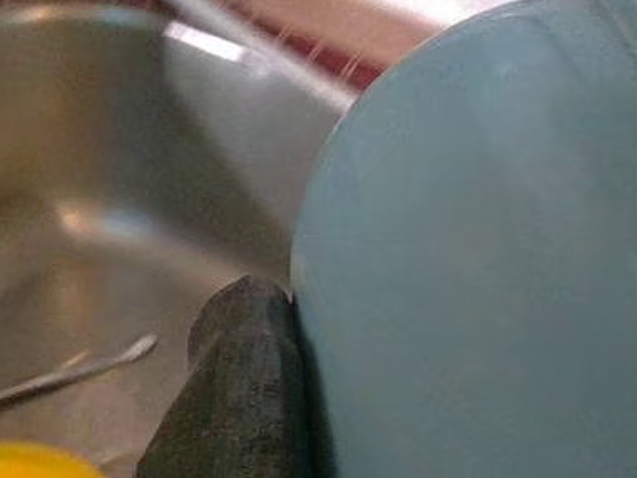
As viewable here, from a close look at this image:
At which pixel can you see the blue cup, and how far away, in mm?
(554, 346), 63 mm

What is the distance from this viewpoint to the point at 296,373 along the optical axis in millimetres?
73

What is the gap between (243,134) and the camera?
337 mm

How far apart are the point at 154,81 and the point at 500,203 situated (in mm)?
299

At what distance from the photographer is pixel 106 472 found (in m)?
0.30

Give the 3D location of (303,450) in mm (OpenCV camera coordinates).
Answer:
(-2, 20, 64)

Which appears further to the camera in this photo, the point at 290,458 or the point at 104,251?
the point at 104,251

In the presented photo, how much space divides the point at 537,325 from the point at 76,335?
33.4 cm

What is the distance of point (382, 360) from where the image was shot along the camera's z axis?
0.224ft

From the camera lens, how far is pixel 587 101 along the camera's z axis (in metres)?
0.08

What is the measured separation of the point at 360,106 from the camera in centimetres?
9.2

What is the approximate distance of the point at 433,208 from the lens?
7.6 cm

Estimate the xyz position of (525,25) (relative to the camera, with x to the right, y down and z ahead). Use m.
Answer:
(0.026, -0.027, 0.089)

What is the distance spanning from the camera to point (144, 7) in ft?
1.09

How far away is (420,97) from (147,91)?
283mm

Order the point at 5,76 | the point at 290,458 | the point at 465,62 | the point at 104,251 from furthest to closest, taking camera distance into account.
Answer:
the point at 104,251, the point at 5,76, the point at 465,62, the point at 290,458

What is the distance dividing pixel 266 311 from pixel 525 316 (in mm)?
30
